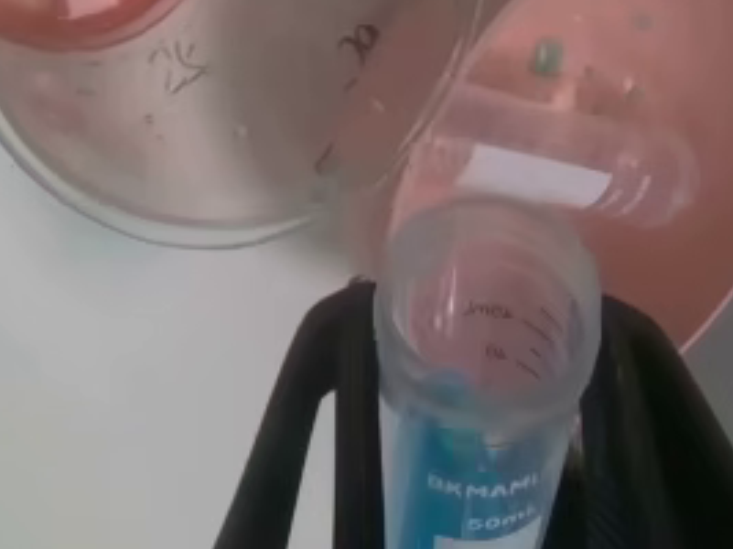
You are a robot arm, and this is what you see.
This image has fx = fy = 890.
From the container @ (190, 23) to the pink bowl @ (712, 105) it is 16.3 centimeters.
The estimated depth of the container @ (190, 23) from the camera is 23.5 centimeters.
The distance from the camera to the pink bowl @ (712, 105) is 28.5 centimeters.
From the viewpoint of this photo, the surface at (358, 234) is 29.4 centimeters away.
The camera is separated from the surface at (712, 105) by 28.5 centimeters.
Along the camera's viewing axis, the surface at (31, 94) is 22.3 centimeters out.
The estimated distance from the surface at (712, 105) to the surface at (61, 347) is 21.3 centimeters.
